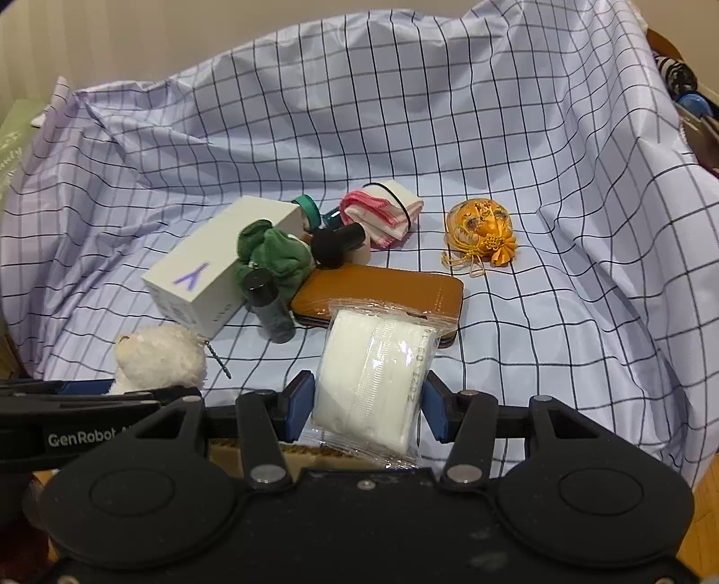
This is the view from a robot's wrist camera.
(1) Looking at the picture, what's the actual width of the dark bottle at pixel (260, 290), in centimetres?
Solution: Around 2.6 cm
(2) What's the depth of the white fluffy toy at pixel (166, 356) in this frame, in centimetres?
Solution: Around 15.3 cm
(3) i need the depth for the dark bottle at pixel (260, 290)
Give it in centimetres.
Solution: Around 26.0 cm
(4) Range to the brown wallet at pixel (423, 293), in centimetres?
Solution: Around 30.4 cm
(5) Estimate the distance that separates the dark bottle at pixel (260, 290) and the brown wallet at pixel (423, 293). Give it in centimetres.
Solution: Around 14.3 cm
